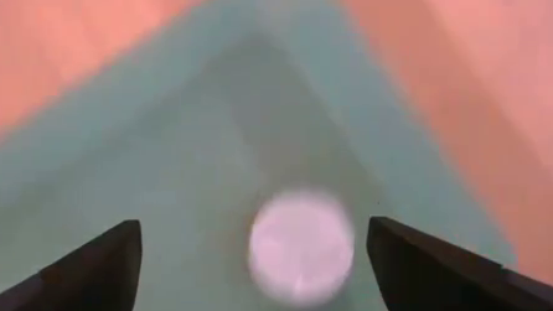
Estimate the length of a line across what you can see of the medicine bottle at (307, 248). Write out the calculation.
Real size ≈ 4.6 cm
Edge pixels: (248, 248), (353, 248)
Size in the image = 353 − 248 = 105 px
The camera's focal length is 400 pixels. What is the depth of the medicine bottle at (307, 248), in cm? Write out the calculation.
Distance = focal length × real size ÷ size in the image = 400 × 4.6 ÷ 105 = 17.5 cm
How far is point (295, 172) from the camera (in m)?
0.24
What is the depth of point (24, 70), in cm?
24.6
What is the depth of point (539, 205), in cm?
23.7
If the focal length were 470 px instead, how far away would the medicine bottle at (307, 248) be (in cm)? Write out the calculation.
Distance = focal length × real size ÷ size in the image = 470 × 4.6 ÷ 105 = 20.6 cm
